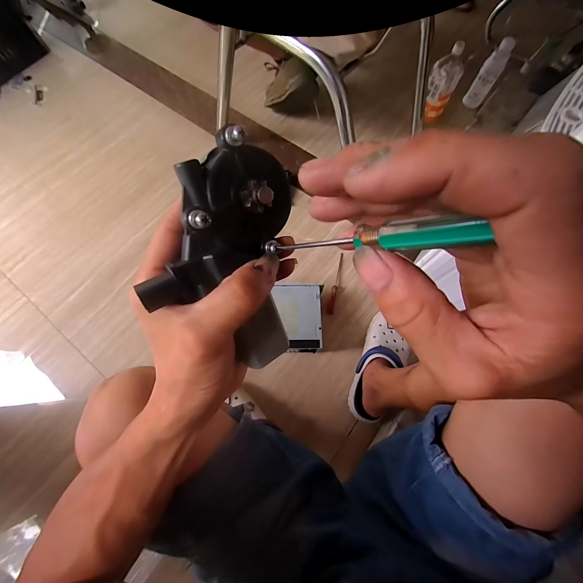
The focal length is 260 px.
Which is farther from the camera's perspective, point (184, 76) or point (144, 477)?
point (184, 76)

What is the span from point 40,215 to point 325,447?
1.154 m

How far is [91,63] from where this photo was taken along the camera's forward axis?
3.385 ft

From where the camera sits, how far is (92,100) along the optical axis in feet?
3.304

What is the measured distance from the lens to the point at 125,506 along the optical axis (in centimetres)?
19.5

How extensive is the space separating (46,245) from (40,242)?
0.020m

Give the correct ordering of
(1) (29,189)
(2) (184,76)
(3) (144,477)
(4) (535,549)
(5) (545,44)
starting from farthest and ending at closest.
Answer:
(2) (184,76) > (1) (29,189) > (5) (545,44) > (4) (535,549) > (3) (144,477)

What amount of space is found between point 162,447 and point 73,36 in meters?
1.880

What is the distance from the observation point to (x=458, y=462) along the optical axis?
301 millimetres

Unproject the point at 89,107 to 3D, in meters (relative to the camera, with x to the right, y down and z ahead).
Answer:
(-0.784, -0.712, 1.006)

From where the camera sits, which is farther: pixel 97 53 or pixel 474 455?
pixel 97 53

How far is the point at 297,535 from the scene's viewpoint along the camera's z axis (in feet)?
1.067

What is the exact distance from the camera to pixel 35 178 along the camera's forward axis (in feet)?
3.063

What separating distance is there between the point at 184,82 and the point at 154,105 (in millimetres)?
146

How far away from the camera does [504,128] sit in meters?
0.764

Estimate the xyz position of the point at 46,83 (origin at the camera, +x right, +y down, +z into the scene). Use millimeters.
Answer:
(-977, -829, 1033)

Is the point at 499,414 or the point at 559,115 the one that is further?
the point at 559,115

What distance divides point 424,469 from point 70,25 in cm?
215.1

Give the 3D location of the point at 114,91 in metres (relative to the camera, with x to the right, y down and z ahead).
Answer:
(-0.681, -0.773, 1.000)

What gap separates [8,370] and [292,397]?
1.302m

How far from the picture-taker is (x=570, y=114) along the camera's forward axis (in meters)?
0.333

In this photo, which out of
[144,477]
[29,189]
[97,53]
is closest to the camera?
[144,477]

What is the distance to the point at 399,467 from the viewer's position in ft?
1.226
